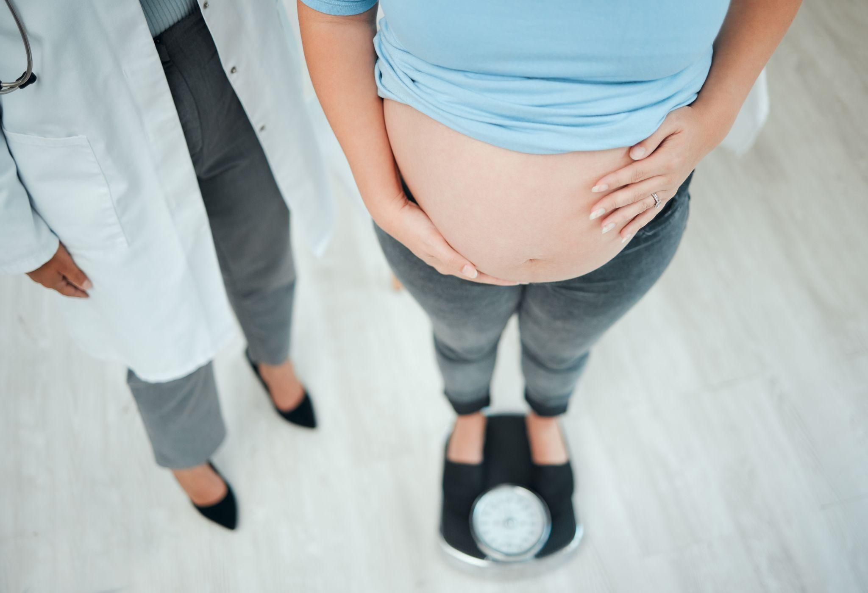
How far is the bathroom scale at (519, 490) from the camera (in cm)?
126.4
